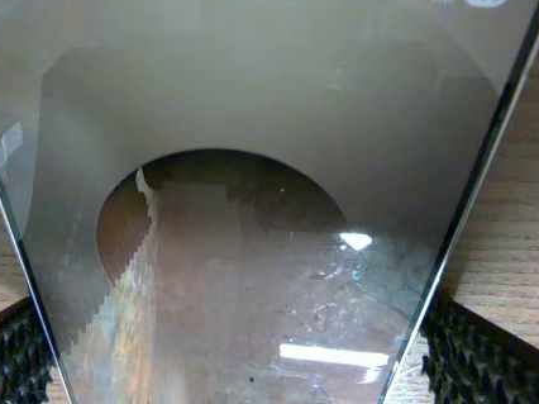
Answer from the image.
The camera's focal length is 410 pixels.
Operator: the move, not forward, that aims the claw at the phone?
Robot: 0.001 m left and 0.055 m up.
